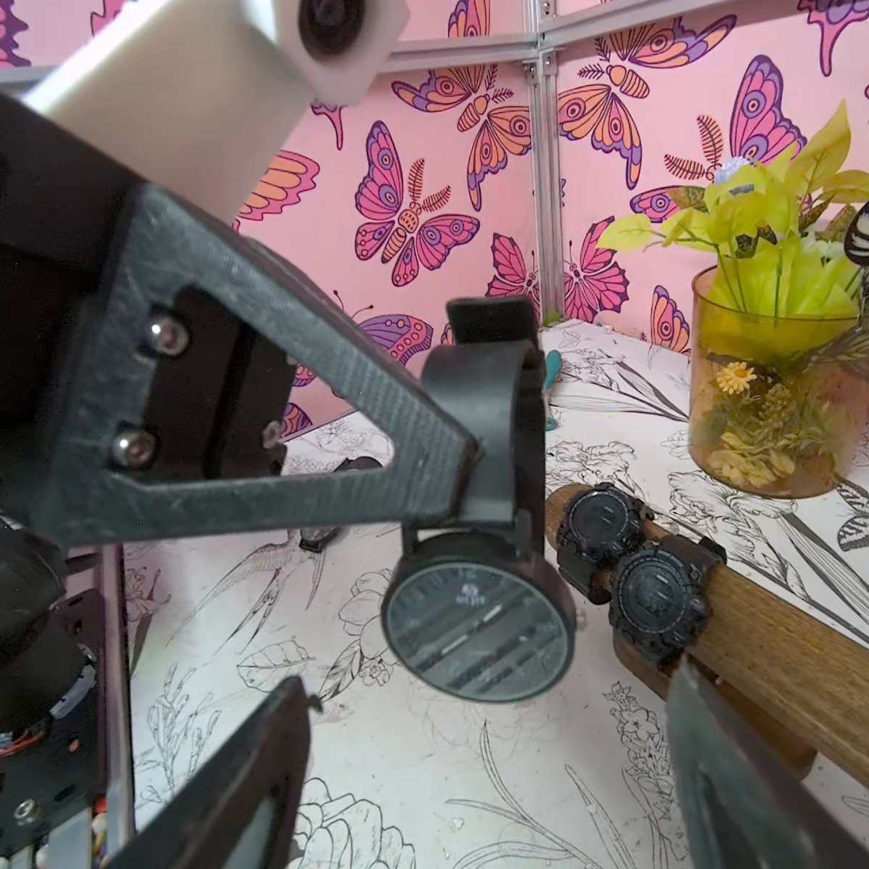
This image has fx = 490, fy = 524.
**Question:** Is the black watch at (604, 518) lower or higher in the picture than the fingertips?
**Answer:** In the picture, the black watch at (604, 518) appears higher than the fingertips.

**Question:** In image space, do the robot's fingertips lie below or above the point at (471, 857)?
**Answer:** In the photo, the robot's fingertips are above the point at (471, 857).

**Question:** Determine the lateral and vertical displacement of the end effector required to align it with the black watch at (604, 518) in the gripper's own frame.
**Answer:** Go 0.073 m to the right and 0.103 m down.

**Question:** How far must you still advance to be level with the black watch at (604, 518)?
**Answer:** Close to 0.195 m.

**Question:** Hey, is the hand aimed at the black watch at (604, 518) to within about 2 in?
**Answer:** Nope.

